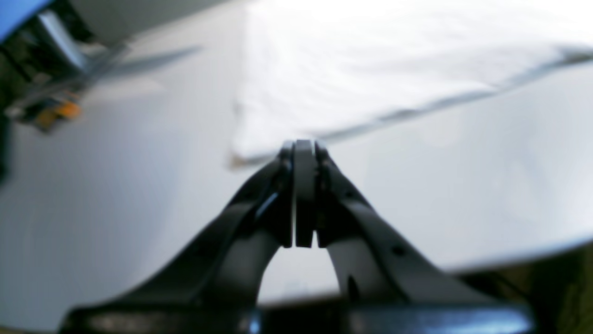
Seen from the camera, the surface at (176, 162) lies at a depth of 26.3cm.
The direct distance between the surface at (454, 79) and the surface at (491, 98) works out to 3.7cm.
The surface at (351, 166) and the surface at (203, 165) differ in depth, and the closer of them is the surface at (351, 166).
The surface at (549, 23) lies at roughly 22.6cm from the camera.
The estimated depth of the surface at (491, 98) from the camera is 19.1cm.
